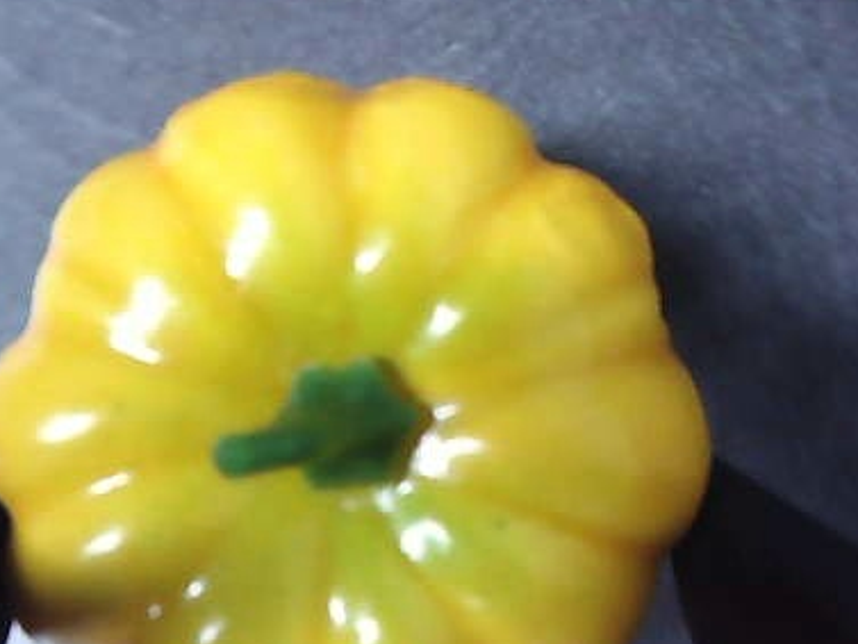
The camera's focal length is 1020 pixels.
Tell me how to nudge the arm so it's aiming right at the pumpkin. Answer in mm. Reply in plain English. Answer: To line the gripper up with the pumpkin, it should move 1 mm to the left and 23 mm up.
